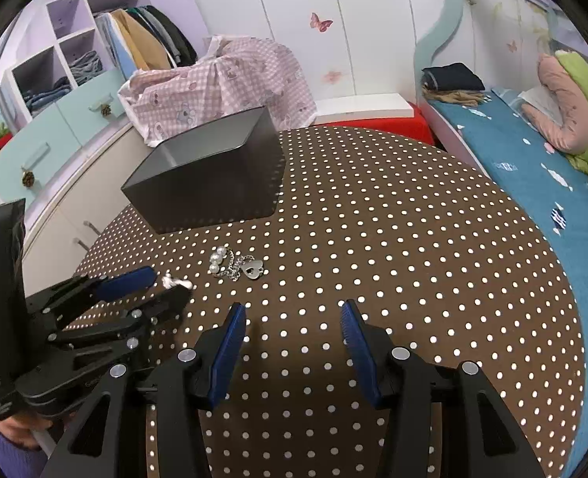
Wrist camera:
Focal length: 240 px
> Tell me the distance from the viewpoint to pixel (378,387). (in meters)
0.06m
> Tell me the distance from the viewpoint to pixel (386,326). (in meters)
0.12m
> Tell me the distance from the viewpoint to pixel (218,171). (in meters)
0.17m
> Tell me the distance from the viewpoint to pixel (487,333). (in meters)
0.10m
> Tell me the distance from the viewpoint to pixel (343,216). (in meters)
0.18m
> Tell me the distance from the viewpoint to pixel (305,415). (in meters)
0.10m
